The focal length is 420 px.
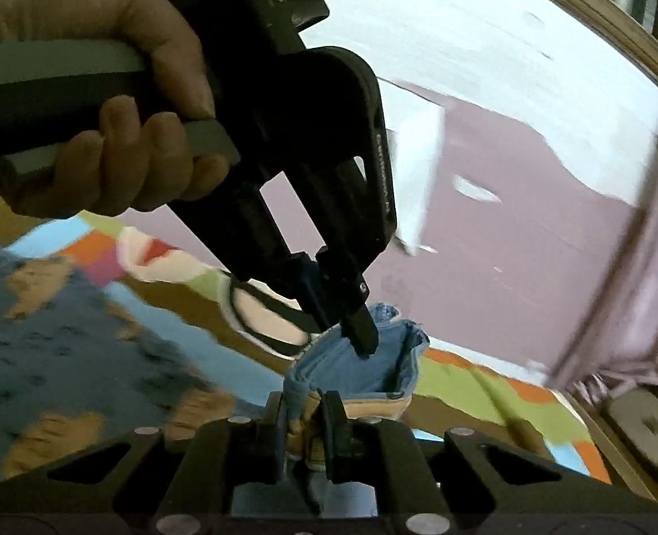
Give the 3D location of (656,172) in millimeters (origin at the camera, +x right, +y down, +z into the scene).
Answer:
(521, -162, 522)

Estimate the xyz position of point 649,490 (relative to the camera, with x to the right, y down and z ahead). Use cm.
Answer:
(37.9, 24.7, 34.1)

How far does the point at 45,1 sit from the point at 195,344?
298 mm

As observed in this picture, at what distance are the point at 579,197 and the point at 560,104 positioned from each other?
0.136 meters

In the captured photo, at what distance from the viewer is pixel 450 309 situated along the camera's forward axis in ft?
1.931

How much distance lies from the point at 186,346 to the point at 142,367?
5.9 cm

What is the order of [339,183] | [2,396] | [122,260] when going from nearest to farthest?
[339,183] → [2,396] → [122,260]

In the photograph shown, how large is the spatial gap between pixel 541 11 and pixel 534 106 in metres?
0.148

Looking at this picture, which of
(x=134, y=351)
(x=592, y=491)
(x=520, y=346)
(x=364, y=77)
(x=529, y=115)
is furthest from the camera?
(x=520, y=346)

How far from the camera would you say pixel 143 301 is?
1.245ft

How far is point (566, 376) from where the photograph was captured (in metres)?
0.586

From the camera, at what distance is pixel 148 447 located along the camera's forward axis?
0.243 ft

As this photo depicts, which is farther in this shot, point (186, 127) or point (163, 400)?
point (163, 400)

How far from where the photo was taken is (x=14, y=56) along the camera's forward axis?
0.090 meters

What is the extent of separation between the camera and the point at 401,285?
22.73 inches

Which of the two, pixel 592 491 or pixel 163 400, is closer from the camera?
pixel 592 491

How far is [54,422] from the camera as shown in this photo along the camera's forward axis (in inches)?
8.19

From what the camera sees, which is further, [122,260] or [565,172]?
[565,172]

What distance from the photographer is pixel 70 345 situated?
272 mm

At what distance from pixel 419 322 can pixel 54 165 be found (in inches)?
21.25

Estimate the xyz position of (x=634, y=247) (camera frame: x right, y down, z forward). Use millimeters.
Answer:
(453, -38, 517)

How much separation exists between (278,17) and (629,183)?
618 mm

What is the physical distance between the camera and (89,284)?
0.336 meters
